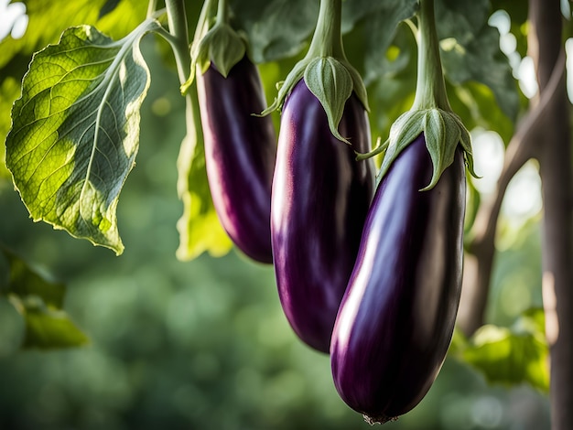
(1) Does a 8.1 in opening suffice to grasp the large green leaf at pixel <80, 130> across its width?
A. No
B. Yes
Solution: B
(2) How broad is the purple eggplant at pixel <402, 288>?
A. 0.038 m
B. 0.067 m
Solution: B
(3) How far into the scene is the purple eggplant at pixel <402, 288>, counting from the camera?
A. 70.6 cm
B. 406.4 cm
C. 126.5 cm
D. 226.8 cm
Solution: A
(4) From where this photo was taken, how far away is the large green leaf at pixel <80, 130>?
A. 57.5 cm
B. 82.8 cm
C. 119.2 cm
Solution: B
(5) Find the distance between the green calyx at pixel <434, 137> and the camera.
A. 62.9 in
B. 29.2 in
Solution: B
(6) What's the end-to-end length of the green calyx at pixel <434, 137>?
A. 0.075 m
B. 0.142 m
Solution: A
